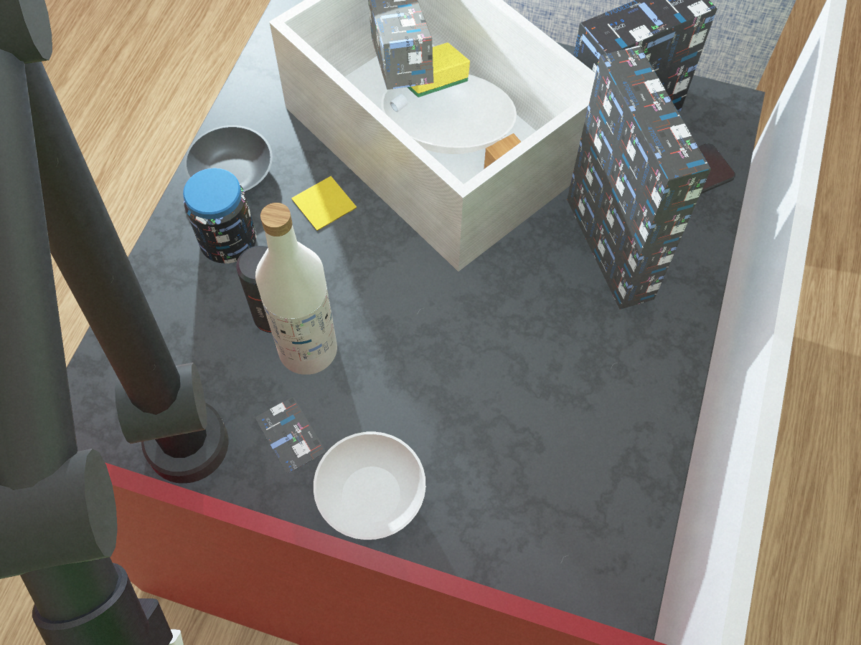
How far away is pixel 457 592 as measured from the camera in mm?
955

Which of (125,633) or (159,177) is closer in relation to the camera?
(125,633)

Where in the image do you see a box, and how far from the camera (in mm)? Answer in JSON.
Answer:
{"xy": [634, 176], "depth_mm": 1085}

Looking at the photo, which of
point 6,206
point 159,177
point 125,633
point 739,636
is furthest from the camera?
point 159,177

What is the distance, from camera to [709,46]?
5.210 feet

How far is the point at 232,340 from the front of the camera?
48.38 inches

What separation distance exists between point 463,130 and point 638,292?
13.96 inches

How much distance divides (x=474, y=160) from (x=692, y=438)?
496mm

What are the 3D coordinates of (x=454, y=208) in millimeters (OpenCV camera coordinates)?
(30, -140, 1166)

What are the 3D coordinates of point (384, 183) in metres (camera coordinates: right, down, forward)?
(-0.063, -0.189, 1.294)

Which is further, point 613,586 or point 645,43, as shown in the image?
point 645,43

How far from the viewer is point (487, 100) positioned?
139.3cm

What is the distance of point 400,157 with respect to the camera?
119.8 cm

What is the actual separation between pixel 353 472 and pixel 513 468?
19.3 centimetres

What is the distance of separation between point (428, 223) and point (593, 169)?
0.737 ft

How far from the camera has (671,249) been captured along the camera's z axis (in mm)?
1147

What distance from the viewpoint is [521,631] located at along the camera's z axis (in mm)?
993

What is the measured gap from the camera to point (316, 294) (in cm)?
105.7
